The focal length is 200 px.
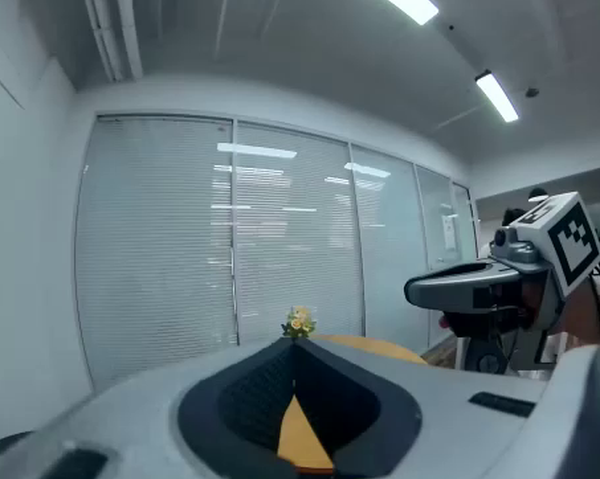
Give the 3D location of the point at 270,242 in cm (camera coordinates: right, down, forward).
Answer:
(-20.4, 2.3, 138.7)

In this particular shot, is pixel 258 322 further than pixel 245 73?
No

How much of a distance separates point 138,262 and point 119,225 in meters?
0.267

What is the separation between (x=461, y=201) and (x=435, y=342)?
2277 millimetres

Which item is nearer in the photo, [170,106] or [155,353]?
[155,353]

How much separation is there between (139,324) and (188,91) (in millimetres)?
1716

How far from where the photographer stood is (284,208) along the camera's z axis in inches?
57.36

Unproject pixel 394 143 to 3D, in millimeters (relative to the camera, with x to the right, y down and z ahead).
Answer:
(1113, -1129, 2114)

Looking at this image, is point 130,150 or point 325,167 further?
point 325,167

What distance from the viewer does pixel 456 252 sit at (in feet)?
8.178

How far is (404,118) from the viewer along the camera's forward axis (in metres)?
2.271

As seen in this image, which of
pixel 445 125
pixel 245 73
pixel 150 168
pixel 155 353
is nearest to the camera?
pixel 155 353

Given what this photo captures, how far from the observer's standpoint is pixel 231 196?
4.299 ft

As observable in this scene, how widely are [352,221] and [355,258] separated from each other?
32.2 cm

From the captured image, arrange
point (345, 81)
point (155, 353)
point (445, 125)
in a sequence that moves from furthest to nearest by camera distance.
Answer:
point (445, 125)
point (345, 81)
point (155, 353)

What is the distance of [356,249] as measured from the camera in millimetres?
1691

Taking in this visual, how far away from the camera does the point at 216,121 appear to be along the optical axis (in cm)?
130.9

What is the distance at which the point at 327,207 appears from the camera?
1.614 metres

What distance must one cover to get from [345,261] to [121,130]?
6.504 feet

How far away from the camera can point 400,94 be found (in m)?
2.199

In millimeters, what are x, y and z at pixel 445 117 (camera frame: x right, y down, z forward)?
(2083, -1735, 2234)

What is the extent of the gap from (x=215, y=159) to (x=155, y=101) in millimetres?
690

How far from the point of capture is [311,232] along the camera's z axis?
152.9 centimetres
